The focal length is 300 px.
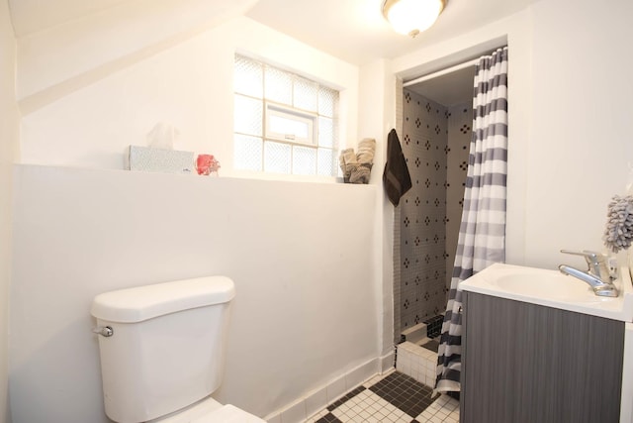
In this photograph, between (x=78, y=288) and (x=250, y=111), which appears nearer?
(x=78, y=288)

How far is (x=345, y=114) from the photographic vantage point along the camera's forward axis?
6.75 ft

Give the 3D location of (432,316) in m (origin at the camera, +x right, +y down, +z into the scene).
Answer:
(1.02, 0.92, 2.60)

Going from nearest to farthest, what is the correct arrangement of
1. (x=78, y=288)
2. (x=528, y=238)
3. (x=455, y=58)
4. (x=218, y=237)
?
(x=78, y=288)
(x=218, y=237)
(x=528, y=238)
(x=455, y=58)

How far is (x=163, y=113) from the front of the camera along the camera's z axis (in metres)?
1.28

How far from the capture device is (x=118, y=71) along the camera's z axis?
116 centimetres

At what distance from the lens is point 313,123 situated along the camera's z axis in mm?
1944

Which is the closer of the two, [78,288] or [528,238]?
[78,288]

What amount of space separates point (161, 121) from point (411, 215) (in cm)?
187

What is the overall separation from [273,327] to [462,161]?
88.3 inches

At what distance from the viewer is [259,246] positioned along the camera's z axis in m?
1.40

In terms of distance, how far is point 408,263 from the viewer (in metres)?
2.38

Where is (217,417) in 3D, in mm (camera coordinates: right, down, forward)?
(-306, 634, 912)

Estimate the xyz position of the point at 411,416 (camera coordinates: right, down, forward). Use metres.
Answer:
(0.52, 1.11, 1.61)

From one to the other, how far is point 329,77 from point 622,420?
77.9 inches

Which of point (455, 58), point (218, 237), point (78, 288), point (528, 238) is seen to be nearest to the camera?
point (78, 288)

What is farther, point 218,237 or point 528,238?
point 528,238

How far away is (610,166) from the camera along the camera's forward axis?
1284 millimetres

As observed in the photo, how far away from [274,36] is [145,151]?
995 millimetres

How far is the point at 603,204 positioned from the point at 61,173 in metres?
2.09

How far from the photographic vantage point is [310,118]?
1.93 meters

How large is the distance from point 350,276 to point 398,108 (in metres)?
1.20

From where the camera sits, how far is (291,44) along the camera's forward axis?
1.71 meters
